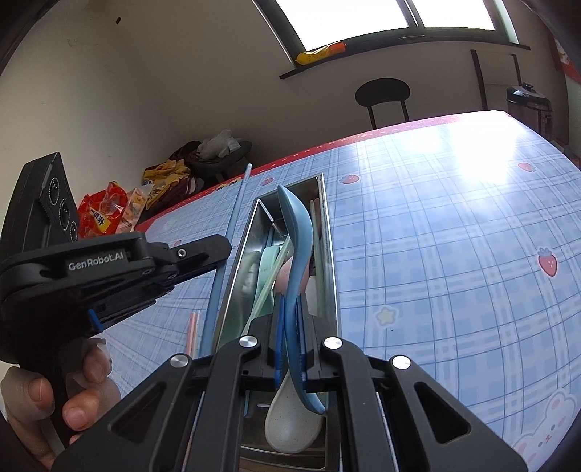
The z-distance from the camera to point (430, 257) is 0.16 meters.
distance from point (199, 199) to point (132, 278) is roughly 0.52 meters
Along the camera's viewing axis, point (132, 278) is 0.09 meters out.
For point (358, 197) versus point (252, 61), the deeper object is point (252, 61).
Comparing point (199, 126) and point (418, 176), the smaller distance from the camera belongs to point (418, 176).
